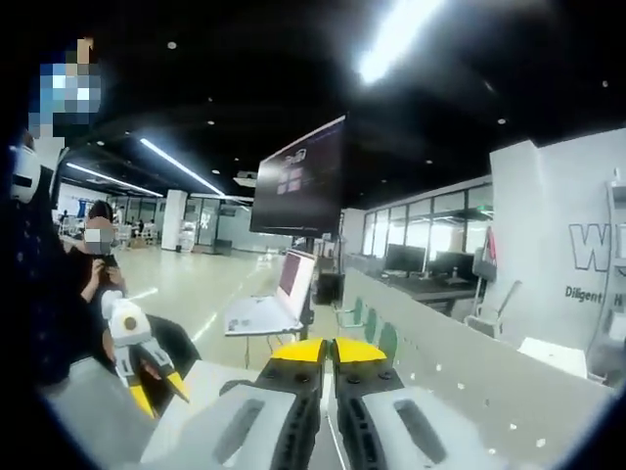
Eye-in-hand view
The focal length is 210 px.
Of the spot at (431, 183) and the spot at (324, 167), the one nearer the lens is the spot at (324, 167).
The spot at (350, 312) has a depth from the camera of 0.32 m.
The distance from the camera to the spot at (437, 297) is 1.91 m.
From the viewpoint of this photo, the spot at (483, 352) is 0.08 m away.
